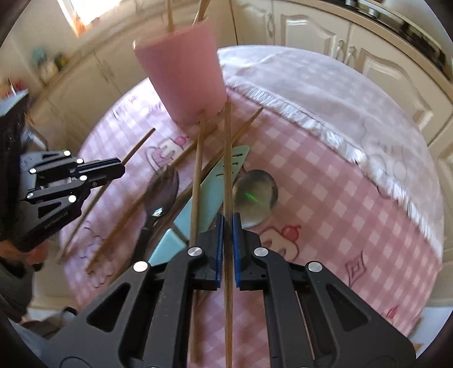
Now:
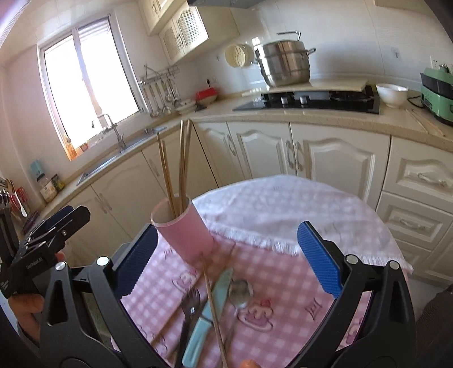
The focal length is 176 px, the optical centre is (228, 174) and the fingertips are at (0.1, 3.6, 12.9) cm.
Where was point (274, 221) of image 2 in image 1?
[328, 100]
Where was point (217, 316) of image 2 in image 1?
[198, 234]
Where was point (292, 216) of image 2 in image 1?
[353, 106]
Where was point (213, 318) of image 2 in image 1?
[191, 235]
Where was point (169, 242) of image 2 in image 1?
[153, 80]
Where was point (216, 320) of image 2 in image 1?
[194, 240]
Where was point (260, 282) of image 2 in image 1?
[292, 188]
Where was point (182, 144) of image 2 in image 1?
out of view
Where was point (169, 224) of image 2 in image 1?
[158, 40]
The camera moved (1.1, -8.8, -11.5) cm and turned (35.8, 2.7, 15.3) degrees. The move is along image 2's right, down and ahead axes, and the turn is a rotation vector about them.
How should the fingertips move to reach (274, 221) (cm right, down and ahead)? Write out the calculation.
Match in image 1: (328, 100)
Lens distortion: too large to triangulate
Depth ≈ 32.8 cm
Right of the camera ≈ 9.2 cm
Down from the camera ≈ 9.3 cm
Offset = (right, down, depth) - fingertips = (9.2, 9.3, 32.8) - (0.1, 3.6, 12.9) = (9.1, 5.7, 19.9) cm
Between the fingers? no
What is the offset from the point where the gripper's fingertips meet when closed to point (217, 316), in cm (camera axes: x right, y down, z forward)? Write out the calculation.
Match in image 1: (198, 234)
Lens distortion: too large to triangulate
Depth ≈ 19.3 cm
Right of the camera ≈ -1.6 cm
Down from the camera ≈ 20.9 cm
Offset = (right, down, depth) - fingertips = (-1.6, 20.9, 19.3) - (0.1, 3.6, 12.9) = (-1.7, 17.3, 6.4) cm
Between the fingers? no
